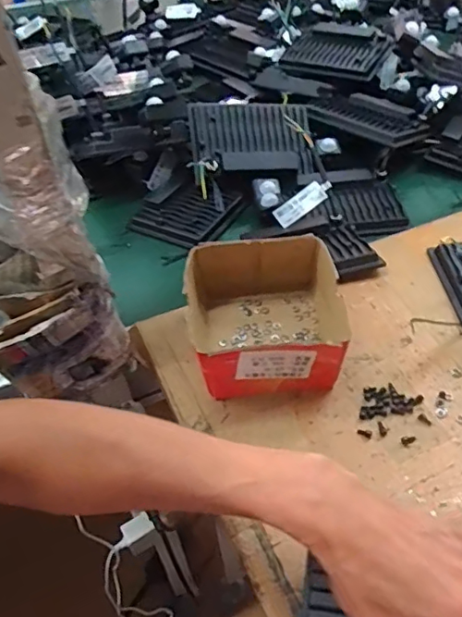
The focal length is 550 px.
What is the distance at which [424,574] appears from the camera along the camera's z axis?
11.40 inches

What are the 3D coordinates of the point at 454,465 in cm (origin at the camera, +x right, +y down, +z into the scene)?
(19.6, 13.8, 46.9)

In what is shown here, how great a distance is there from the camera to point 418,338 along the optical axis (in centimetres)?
57.8

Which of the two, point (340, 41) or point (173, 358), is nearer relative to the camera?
point (173, 358)

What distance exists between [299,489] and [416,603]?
85 mm

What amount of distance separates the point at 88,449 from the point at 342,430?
0.25m

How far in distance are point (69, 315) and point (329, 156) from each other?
49.6cm

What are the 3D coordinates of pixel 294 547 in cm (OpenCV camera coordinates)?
(5.0, 18.7, 42.6)

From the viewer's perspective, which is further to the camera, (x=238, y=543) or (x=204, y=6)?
(x=204, y=6)

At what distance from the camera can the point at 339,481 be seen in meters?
0.32

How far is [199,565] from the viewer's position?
1203 millimetres

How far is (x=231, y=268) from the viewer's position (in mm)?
568

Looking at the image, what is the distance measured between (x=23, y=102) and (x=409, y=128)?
2.095 feet

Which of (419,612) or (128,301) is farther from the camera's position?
(128,301)

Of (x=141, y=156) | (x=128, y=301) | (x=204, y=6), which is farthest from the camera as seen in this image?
(x=204, y=6)

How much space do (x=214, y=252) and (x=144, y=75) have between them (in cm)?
44.9

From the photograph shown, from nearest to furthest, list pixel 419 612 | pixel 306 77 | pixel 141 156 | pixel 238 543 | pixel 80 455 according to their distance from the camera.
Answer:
1. pixel 419 612
2. pixel 80 455
3. pixel 238 543
4. pixel 141 156
5. pixel 306 77

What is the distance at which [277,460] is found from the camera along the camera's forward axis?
1.123ft

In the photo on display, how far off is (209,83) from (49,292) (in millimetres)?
744

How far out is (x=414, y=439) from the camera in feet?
1.61

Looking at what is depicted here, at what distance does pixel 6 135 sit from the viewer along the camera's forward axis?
0.41 m

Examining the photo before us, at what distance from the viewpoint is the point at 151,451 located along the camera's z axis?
1.149 feet

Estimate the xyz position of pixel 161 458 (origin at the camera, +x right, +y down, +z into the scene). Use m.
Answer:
(-0.044, 0.094, 0.347)
